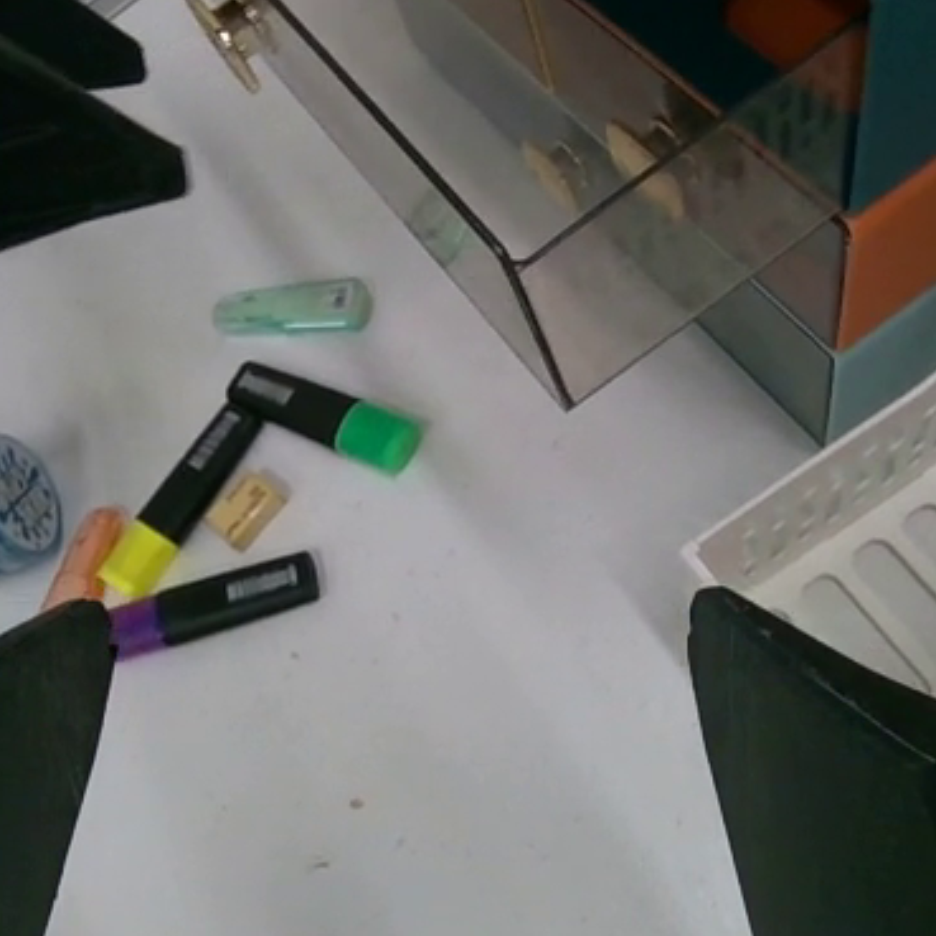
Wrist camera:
Ignoring sideways offset, the yellow marker seen at (x=181, y=500) is ahead of the fingertips along the gripper's pointing direction by 21.8 cm.
The arm's lateral step to align the jaws with the yellow marker seen at (x=181, y=500) is 11.2 cm to the left.
